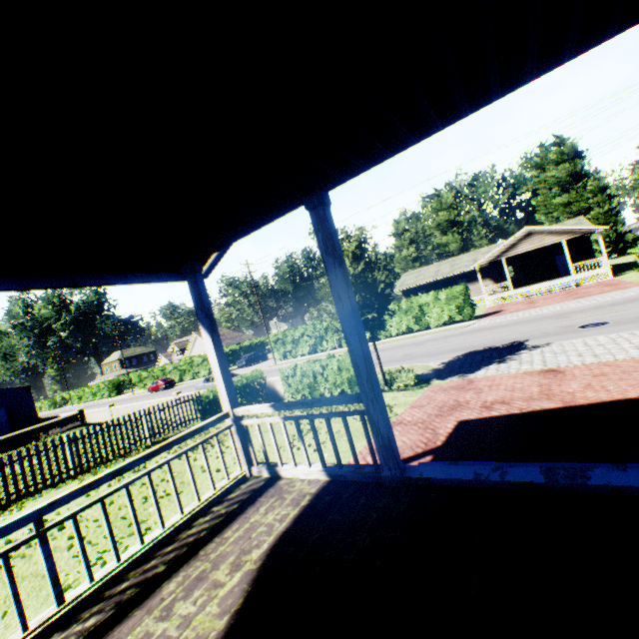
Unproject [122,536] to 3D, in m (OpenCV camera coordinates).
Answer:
(-3.46, 3.81, 5.61)

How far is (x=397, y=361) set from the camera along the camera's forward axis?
60.2 ft

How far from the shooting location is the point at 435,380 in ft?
40.7

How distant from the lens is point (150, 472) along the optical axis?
12.8ft

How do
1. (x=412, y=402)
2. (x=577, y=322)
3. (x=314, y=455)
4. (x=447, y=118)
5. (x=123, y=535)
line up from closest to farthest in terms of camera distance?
(x=447, y=118) → (x=123, y=535) → (x=314, y=455) → (x=412, y=402) → (x=577, y=322)

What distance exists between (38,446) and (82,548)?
8255 millimetres

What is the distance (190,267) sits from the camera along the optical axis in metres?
4.99

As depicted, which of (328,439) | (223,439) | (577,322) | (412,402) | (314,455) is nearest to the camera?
(314,455)

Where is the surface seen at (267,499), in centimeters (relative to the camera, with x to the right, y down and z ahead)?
(-68, 235, 417)

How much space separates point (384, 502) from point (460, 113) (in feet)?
12.7

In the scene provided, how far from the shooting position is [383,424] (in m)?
3.66

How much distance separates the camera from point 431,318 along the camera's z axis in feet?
91.0

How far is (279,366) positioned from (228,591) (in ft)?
100

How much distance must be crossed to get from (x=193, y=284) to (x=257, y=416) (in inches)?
332

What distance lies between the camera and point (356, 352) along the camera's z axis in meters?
3.70

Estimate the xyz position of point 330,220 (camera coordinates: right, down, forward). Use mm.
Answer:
(135, -1170, 3762)

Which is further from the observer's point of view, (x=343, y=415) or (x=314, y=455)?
(x=314, y=455)

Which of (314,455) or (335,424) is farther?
(335,424)

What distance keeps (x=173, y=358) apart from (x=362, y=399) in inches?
2775

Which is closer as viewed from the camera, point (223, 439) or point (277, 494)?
point (277, 494)

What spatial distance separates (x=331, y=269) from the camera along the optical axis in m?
3.71

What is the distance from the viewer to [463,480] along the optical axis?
331 centimetres

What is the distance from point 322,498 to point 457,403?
6.26m
